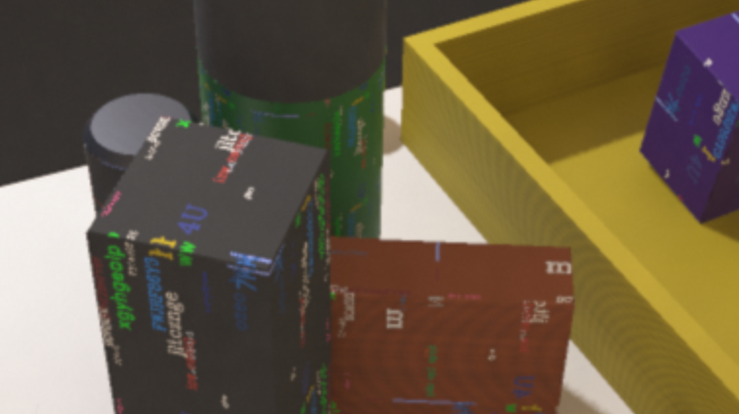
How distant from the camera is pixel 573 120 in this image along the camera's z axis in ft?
2.96

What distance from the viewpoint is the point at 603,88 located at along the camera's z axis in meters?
0.93

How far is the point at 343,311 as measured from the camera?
668 millimetres

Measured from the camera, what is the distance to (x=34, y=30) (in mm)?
2024

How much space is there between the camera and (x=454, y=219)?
83.8 centimetres

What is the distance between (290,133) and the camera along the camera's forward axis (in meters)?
0.68

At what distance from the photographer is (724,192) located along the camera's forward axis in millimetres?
820
